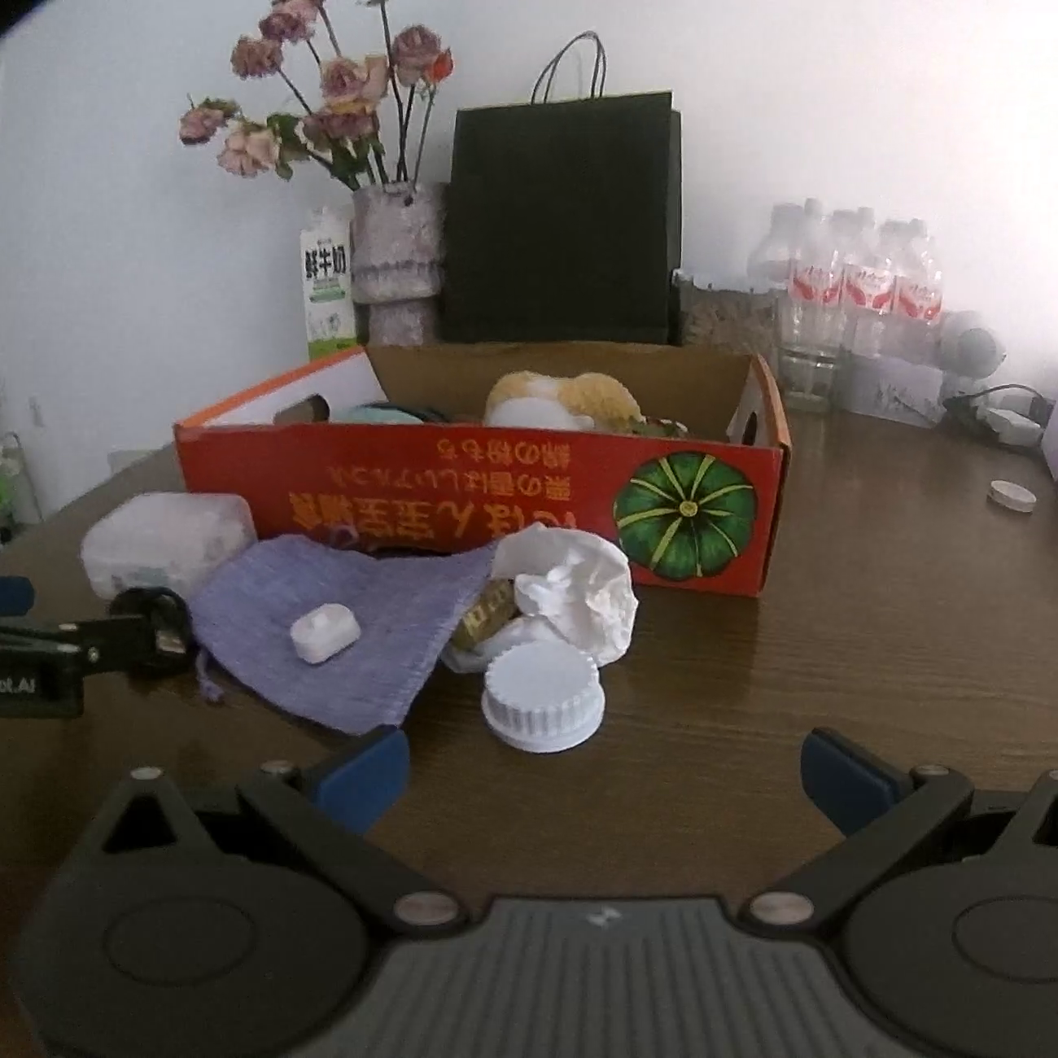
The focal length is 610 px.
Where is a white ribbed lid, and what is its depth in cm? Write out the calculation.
Position in the image: (541, 699)
Edges: (484, 715), (599, 679)
Apparent size = sqrt((599 - 484)^2 + (715 - 679)^2) = 121 px
Real size: about 4.0 cm
Distance from the camera = focal length * real size / apparent size = 610 * 4.0 / 121 = 20.2 cm
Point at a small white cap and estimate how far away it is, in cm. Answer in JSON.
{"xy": [1011, 495], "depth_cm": 38.2}
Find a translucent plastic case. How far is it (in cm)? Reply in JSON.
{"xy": [166, 540], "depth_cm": 23.6}
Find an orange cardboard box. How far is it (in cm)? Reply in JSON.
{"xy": [483, 498], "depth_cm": 26.3}
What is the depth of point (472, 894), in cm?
14.8
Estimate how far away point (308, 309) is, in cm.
66.6
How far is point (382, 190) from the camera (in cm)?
55.1
